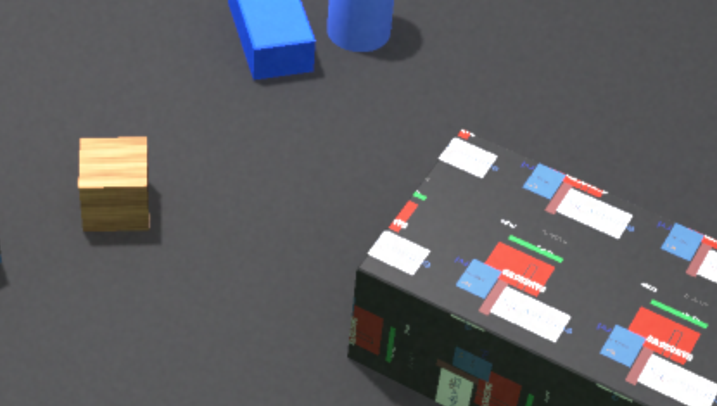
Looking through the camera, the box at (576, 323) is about 24.9 in away.
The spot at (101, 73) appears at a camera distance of 31.3 in.
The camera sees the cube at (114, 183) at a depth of 27.8 in.
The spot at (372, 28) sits 31.8 in from the camera.
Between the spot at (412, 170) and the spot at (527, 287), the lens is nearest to the spot at (527, 287).
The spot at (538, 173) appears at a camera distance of 27.0 in.
